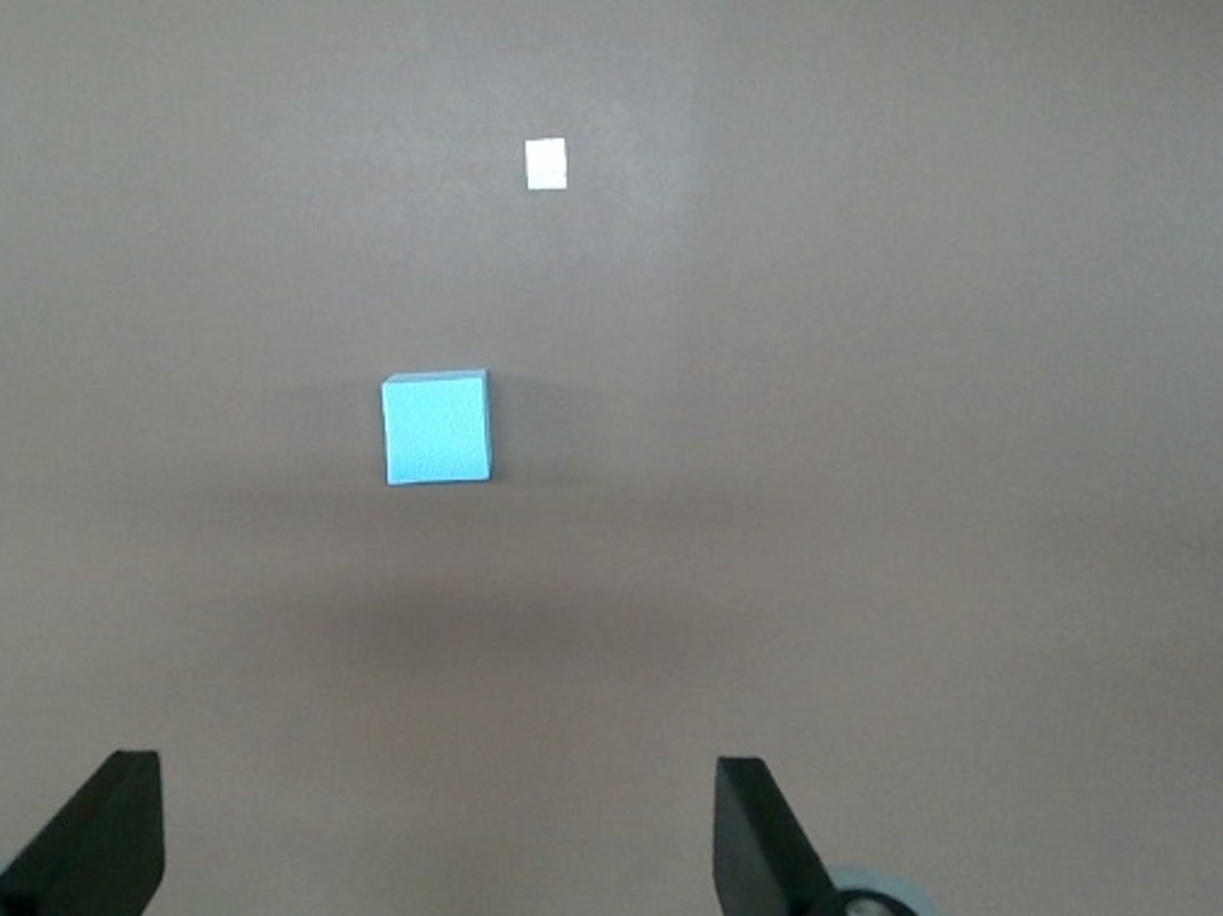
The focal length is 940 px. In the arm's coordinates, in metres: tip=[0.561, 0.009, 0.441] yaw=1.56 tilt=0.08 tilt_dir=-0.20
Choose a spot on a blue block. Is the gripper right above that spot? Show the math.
Blue block: at (437, 410)
Going straight down, the gripper lands at: (496, 401)
Offset right in the picture ≈ -0.033 m
Offset up in the picture ≈ 0.004 m
Picture right, in the arm's axes = (cos(yaw), sin(yaw)) = (cos(1.56), sin(1.56)) = (0.011, 1.000)
Picture up, in the arm's axes = (-sin(yaw), cos(yaw)) = (-1.000, 0.011)
Move = offset right * picture right + offset up * picture up = -0.033 * (0.011, 1.000) + 0.004 * (-1.000, 0.011) = (-0.004, -0.033) m
Goal = tip + move = (0.561, 0.009) + (-0.004, -0.033) = (0.557, -0.024) m
Distance to move = sqrt((-0.004)^2 + (-0.033)^2) = 0.033 m
Lined up (within 0.02 m)? 0.033 >= 0.02, so no
